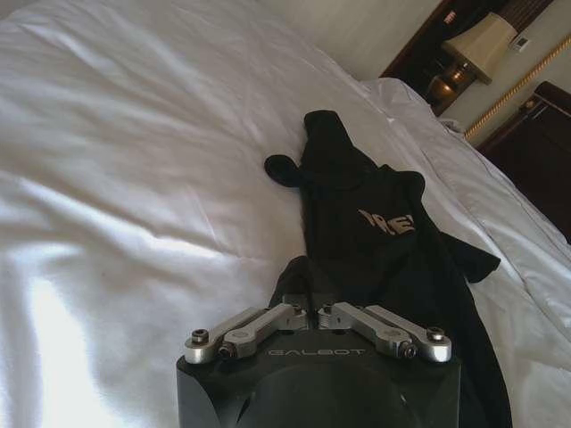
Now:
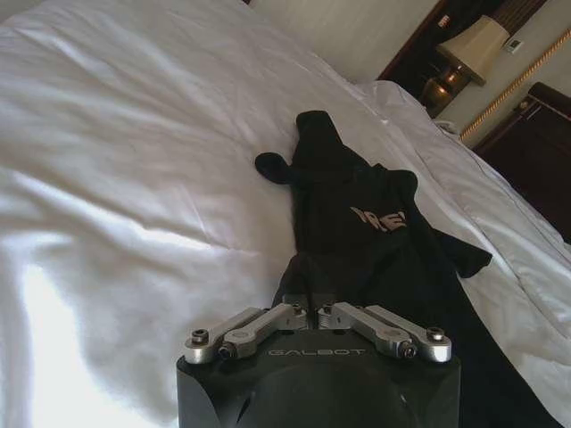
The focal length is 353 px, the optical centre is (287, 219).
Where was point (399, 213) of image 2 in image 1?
[407, 216]
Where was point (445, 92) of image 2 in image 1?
[450, 90]
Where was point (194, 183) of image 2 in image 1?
[204, 187]
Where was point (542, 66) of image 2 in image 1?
[550, 65]
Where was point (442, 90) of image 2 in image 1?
[447, 88]
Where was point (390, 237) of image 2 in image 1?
[398, 241]
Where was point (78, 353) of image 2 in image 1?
[88, 372]
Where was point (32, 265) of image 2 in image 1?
[40, 278]
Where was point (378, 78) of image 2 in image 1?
[383, 74]
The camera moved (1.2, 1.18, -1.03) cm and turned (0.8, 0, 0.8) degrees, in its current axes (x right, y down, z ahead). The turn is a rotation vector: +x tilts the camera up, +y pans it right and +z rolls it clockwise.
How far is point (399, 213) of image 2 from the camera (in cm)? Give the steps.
Same point in image 1: (407, 216)
Lens distortion: small
Corrected for the turn = (407, 216) rotated by (-0.8, 0, -0.8) degrees = (407, 219)
Disparity in x = 407 - 399 = 8 px, too small to triangulate
Depth by eye ≈ 66.1 cm
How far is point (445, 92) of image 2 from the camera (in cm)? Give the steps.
Same point in image 1: (450, 90)
Lens distortion: small
Corrected for the turn = (450, 90) rotated by (-0.8, 0, -0.8) degrees = (447, 93)
Disparity in x = 447 - 445 = 2 px, too small to triangulate
Depth by eye ≈ 246.6 cm
